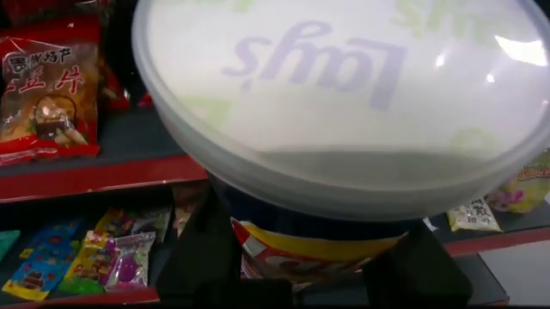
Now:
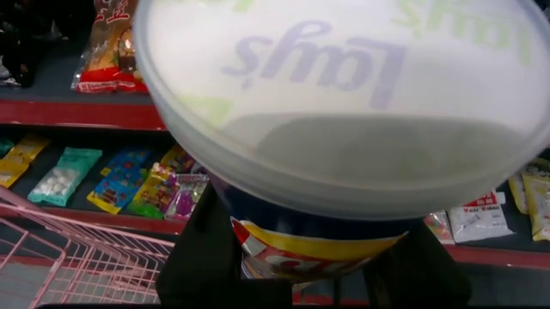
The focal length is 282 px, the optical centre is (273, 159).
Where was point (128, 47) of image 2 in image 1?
[46, 114]
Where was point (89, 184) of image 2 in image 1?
[5, 272]
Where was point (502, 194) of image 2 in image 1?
hidden
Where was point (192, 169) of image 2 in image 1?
[132, 230]
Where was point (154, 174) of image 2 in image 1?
[88, 244]
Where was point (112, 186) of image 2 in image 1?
[36, 268]
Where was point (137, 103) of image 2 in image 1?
[62, 168]
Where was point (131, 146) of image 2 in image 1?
[58, 218]
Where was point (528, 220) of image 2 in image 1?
[445, 214]
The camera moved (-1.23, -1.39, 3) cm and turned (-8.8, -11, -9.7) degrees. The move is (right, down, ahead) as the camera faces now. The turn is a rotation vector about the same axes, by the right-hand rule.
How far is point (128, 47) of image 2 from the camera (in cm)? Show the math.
In image 1: (46, 114)
Lens distortion: small
With the camera's turn undone = (46, 114) rotated by (8.8, 11, 9.7) degrees = (129, 46)
Disparity in x = 129 - 128 = 1 px, too small to triangulate
Depth by eye ≈ 43.7 cm
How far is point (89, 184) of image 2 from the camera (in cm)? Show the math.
In image 1: (5, 272)
Lens distortion: small
With the camera's turn undone = (5, 272) rotated by (8.8, 11, 9.7) degrees = (91, 178)
Disparity in y = 178 - 184 = -6 px, too small to triangulate
Depth by eye ≈ 82.6 cm
